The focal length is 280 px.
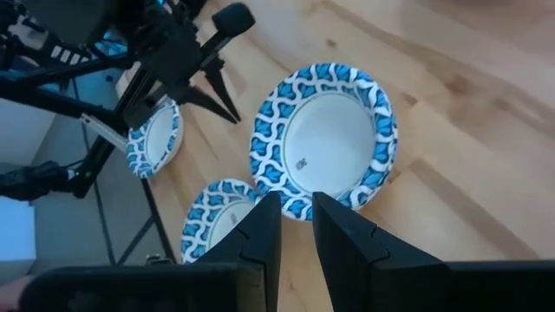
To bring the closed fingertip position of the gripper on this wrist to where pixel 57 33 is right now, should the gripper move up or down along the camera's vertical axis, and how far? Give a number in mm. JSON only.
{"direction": "up", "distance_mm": 115}

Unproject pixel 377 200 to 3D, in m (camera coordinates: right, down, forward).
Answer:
(0.113, 0.050, 0.316)

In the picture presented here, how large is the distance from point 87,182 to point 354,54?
778mm

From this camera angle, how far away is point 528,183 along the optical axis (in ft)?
0.796

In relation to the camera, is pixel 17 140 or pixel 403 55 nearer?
pixel 403 55

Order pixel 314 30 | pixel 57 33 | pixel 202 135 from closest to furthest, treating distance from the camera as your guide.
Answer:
1. pixel 57 33
2. pixel 314 30
3. pixel 202 135

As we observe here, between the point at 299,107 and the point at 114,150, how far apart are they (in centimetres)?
58.5

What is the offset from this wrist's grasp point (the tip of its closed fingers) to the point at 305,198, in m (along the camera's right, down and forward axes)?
(0.024, 0.032, 0.225)

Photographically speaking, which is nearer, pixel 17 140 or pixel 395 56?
pixel 395 56

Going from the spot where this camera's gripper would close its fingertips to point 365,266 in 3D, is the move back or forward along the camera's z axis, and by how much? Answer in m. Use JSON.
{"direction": "back", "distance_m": 0.046}

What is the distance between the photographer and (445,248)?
269mm

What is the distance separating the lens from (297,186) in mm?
357

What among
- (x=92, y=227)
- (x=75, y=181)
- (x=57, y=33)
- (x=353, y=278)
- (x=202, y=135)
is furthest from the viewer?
(x=92, y=227)

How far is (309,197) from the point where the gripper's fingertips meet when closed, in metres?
0.233

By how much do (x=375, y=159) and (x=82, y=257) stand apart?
3.071 meters

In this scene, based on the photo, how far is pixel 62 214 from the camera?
304.8 cm

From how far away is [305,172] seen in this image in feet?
1.192

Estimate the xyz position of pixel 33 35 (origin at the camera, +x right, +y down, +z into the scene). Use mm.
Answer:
(-1196, -594, 1378)

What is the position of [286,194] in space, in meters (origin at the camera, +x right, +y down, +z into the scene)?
(0.012, 0.047, 0.342)

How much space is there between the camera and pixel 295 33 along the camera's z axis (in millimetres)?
444

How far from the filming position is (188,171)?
1.755 ft

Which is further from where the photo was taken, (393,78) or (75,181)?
(75,181)

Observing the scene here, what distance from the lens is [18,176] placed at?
678mm

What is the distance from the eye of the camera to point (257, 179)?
1.167 feet

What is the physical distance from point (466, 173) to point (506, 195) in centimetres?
3.5

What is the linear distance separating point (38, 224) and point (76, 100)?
152.41 inches

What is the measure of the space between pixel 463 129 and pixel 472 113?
0.018 metres
